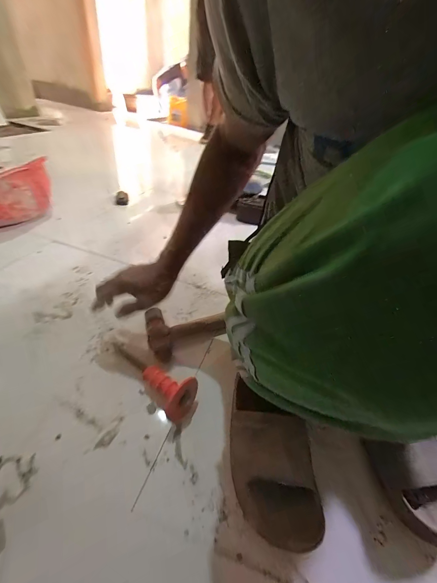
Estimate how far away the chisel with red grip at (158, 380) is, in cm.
47.5
